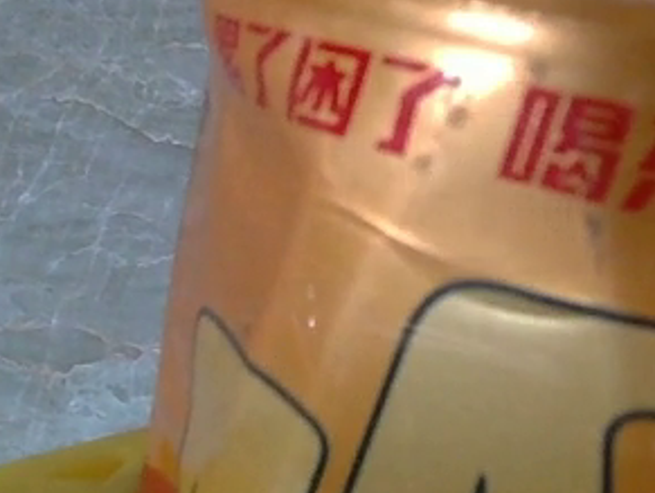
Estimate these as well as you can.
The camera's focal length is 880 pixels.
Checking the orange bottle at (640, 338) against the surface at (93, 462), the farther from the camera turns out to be the surface at (93, 462).
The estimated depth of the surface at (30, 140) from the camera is 37.3 cm.
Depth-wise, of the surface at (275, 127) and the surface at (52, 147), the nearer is the surface at (275, 127).
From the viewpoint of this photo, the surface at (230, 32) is 6.5 cm away.
